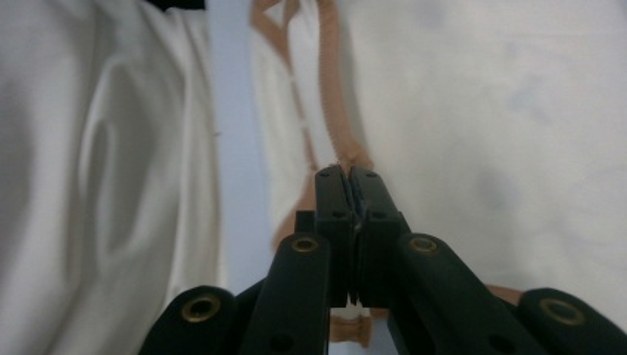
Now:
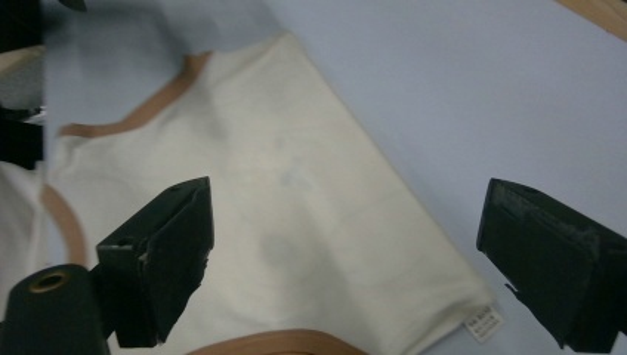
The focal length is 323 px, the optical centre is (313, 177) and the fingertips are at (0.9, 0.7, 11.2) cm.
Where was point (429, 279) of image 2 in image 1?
out of view
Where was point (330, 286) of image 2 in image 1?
[563, 251]
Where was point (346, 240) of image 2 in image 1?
[592, 200]
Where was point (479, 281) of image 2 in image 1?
out of view
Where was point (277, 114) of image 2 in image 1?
[514, 8]
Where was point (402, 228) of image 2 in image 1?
out of view
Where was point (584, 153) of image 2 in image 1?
out of view
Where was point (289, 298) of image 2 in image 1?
[509, 251]
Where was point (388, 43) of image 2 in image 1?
out of view
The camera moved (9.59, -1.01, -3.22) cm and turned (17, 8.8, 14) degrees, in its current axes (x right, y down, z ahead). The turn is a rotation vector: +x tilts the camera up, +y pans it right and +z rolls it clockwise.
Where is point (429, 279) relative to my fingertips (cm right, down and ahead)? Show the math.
Match in image 1: out of view, so can't triangulate
Estimated depth ≈ 18.7 cm
Right of the camera = (x - centre x) · depth / focal length = (429 - 313) · 18.7 / 323 = 6.7 cm
Down from the camera = (y - centre y) · depth / focal length = (279 - 177) · 18.7 / 323 = 5.9 cm
From the fingertips = (right, down, depth) - fingertips = (6.7, 5.9, 18.7) - (0.9, 0.7, 11.2) = (5.8, 5.2, 7.5) cm
Between the fingers? no
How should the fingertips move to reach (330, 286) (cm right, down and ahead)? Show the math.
Match in image 1: (563, 251)
Lens distortion: small
Corrected for the turn = (563, 251) rotated by (-17, -8.8, -14) degrees = (530, 288)
Parallax in x = 530 - 330 = 200 px
Pixels from centre = 530 - 313 = 217 px
Depth = (focal length · move right - pixels from centre · move ahead) / parallax = (323 · 9.59 - 217 · (-3.22)) / 200 = (3097.57 - (-698.74)) / 200 = 3796.31 / 200 = 19.0 cm
Right of the camera = (x - centre x) · depth / focal length = (330 - 313) · 19.0 / 323 = 1.0 cm
Down from the camera = (y - centre y) · depth / focal length = (286 - 177) · 19.0 / 323 = 6.4 cm
From the fingertips = (right, down, depth) - fingertips = (1.0, 6.4, 19.0) - (0.9, 0.7, 11.2) = (0.1, 5.7, 7.8) cm
Between the fingers? no
